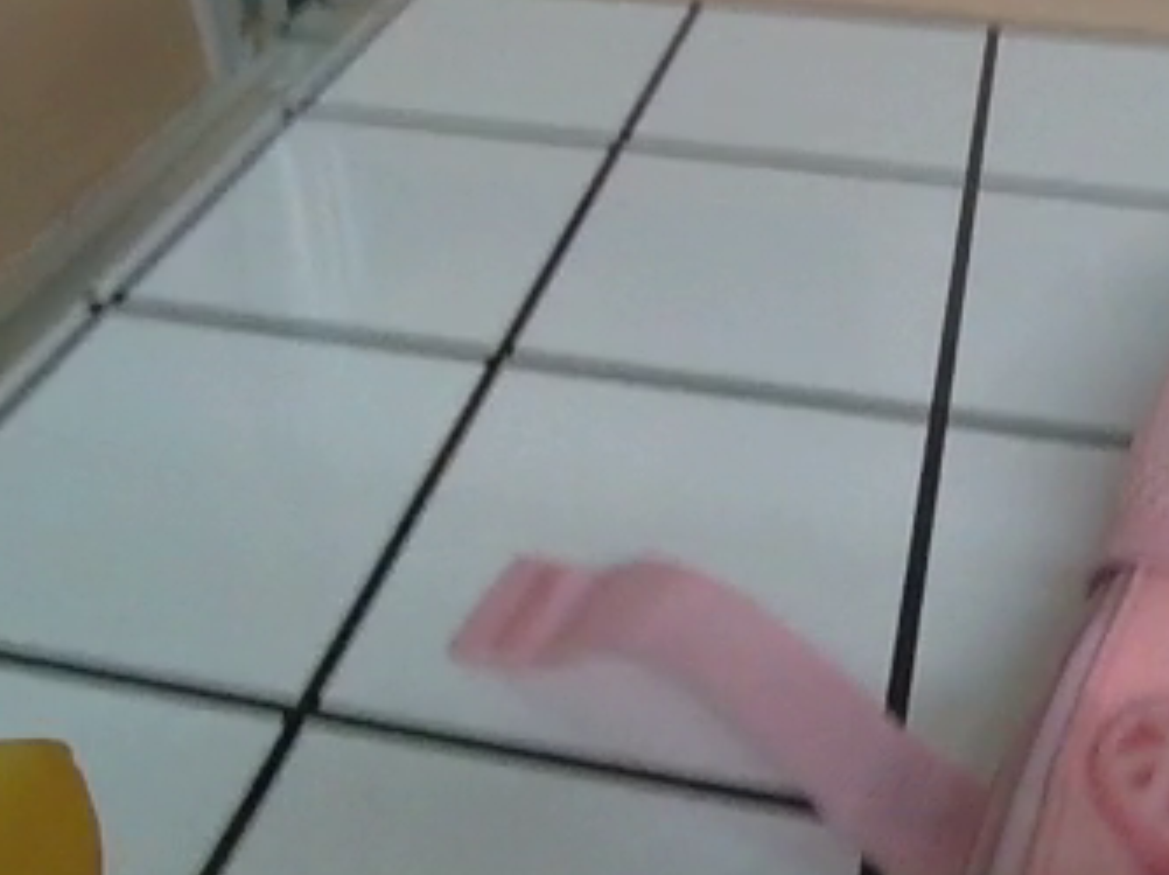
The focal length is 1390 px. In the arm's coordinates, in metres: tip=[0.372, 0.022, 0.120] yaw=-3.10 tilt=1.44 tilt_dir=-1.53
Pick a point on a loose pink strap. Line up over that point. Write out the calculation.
Loose pink strap: pixel (691, 673)
Spot straight below the gripper: below the picture
Error right in the picture: about -0.012 m
Error up in the picture: about 0.107 m
Picture right, in the arm's axes = (cos(yaw), sin(yaw)) = (cos(-3.10), sin(-3.10)) = (-0.999, -0.042)
Picture up, in the arm's axes = (-sin(yaw), cos(yaw)) = (0.042, -0.999)
Move = error right * picture right + error up * picture up = -0.012 * (-0.999, -0.042) + 0.107 * (0.042, -0.999) = (0.016, -0.106) m
Goal = tip + move = (0.372, 0.022) + (0.016, -0.106) = (0.388, -0.084) m
Length of the move = sqrt(0.016^2 + (-0.106)^2) = 0.107 m
Already lined up (within 0.02 m)? 0.107 >= 0.02, so no
